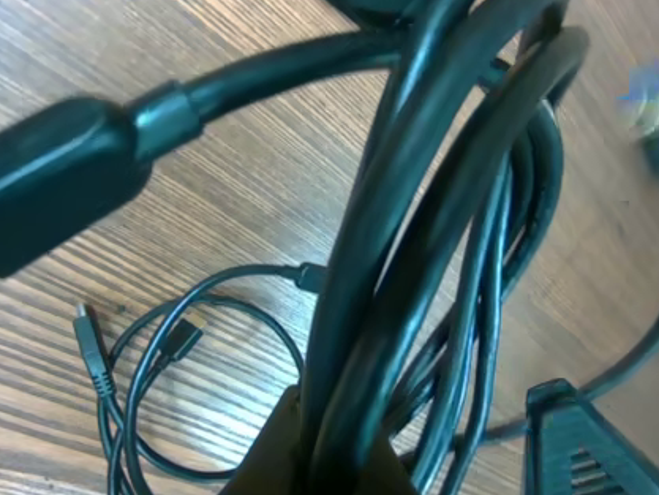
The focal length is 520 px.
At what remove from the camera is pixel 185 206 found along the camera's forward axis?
29.4cm

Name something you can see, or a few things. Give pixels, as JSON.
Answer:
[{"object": "black pronged plug", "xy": [2, 185]}]

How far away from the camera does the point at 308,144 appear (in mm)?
319

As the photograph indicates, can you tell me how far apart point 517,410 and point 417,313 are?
470 mm

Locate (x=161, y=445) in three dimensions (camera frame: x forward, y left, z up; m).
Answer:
(0.327, 0.107, -0.126)

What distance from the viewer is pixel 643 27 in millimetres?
430

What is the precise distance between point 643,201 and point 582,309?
0.394 feet

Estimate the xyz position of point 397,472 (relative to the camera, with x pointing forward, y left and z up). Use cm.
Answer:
(6.4, -0.8, -2.8)

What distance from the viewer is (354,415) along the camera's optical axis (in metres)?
0.067

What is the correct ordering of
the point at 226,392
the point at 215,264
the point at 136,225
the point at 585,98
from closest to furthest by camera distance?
1. the point at 136,225
2. the point at 215,264
3. the point at 226,392
4. the point at 585,98

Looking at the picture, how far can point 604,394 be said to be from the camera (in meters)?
0.538

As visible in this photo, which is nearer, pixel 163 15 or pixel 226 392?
pixel 163 15

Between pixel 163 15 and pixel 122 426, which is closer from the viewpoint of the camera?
pixel 163 15

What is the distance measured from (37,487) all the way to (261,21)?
0.299m

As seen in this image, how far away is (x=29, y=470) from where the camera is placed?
29.4 cm

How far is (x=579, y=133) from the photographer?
0.426m

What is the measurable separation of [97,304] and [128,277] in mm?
22

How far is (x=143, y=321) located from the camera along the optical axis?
0.299 metres
